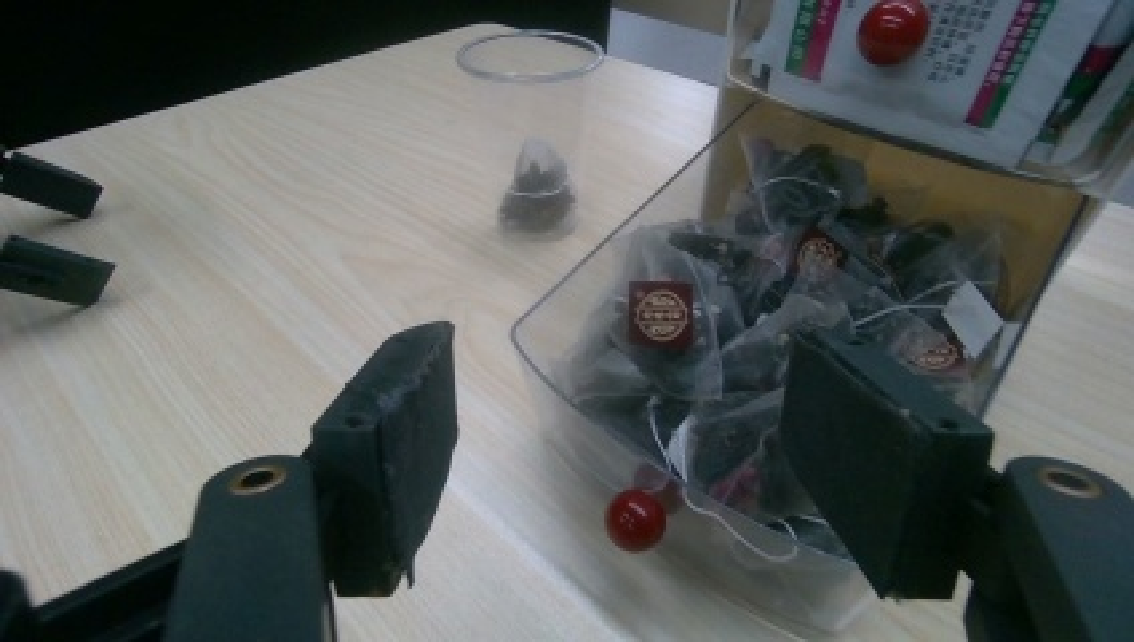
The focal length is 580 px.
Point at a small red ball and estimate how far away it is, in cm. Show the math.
Pixel: (635, 514)
Endpoints: (635, 490), (635, 552)
Span in the image = 552 - 490 = 62 px
Actual span ≈ 1.7 cm
Distance from the camera = focal length * actual span / span in the image = 580 * 1.7 / 62 = 15.9 cm
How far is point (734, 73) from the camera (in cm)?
21.6
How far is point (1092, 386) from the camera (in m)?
0.25
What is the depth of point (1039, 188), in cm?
17.9
